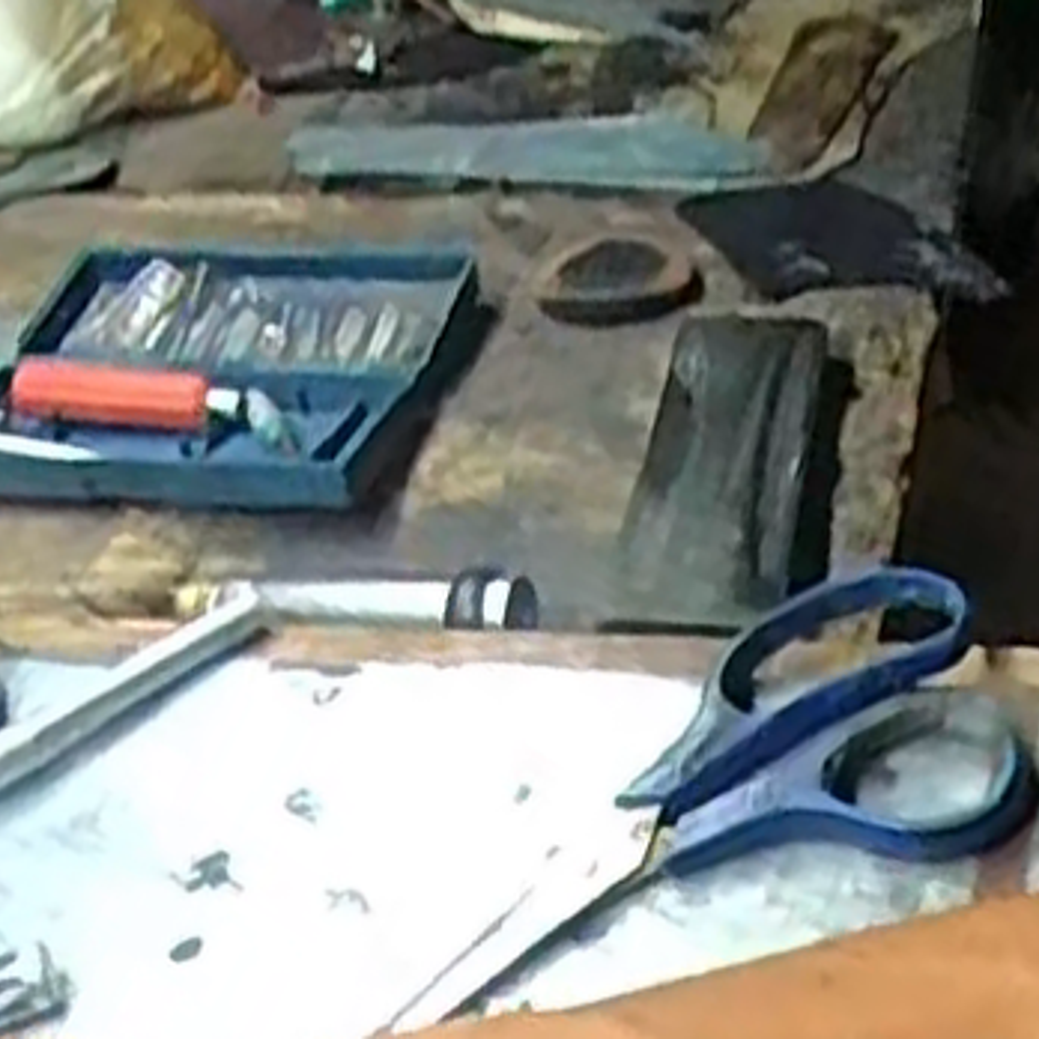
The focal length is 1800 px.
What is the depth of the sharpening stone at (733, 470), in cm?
55.3
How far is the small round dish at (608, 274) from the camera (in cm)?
64.5
